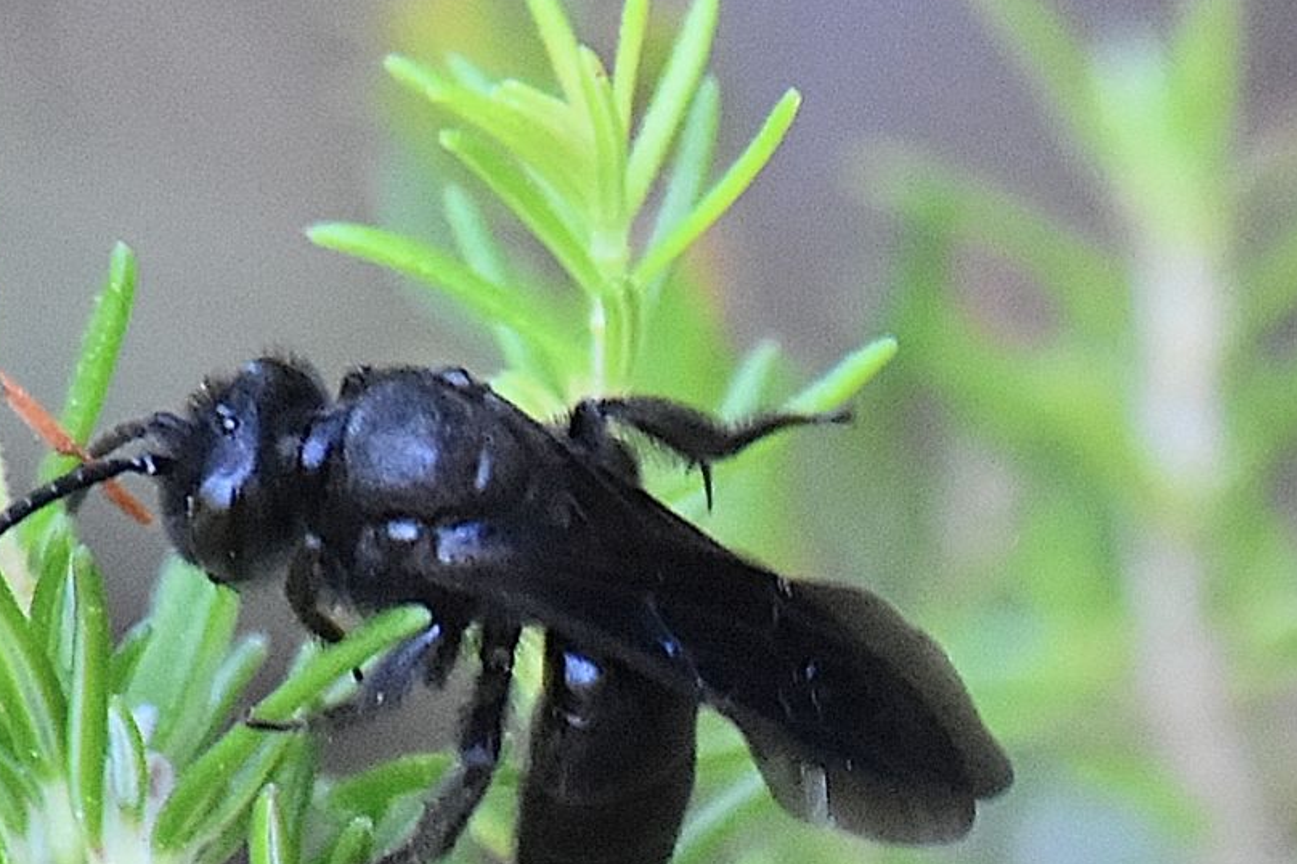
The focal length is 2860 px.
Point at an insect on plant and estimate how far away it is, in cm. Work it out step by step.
Position in the image: (586, 591)
Edge pixels: (114, 434), (975, 803)
Apparent size = sqrt((975 - 114)**2 + (803 - 434)**2) = 937 px
Real size ~ 2.0 cm
Distance from the camera = focal length * real size / apparent size = 2860 * 2.0 / 937 = 6.1 cm
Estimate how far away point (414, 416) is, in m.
0.06
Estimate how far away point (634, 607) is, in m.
0.06
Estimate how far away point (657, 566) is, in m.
0.06
